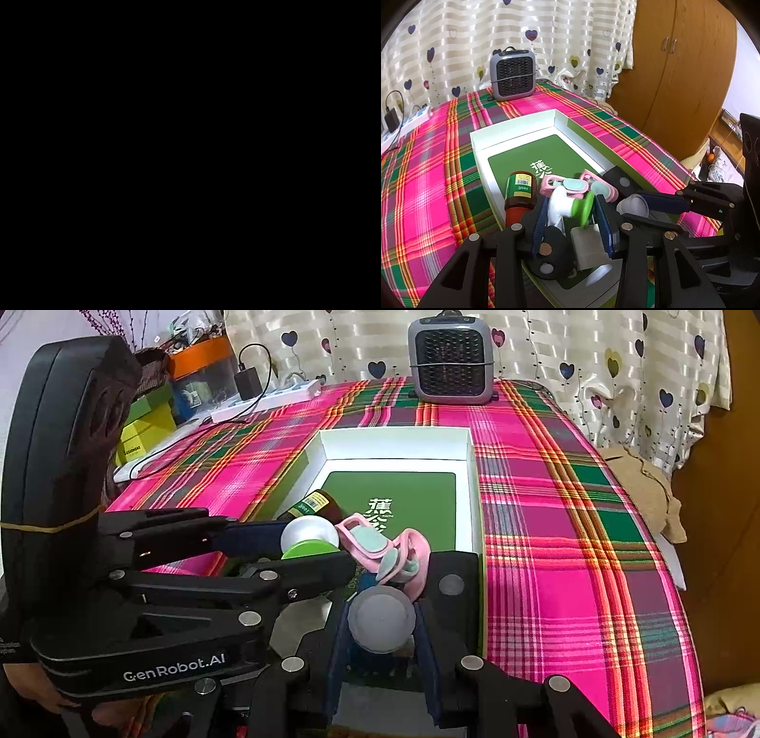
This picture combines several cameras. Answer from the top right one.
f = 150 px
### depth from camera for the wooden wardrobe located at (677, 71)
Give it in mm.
532 mm

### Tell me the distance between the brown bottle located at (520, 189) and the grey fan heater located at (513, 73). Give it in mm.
304 mm

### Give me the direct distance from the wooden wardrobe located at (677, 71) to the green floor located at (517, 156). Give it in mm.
903 mm

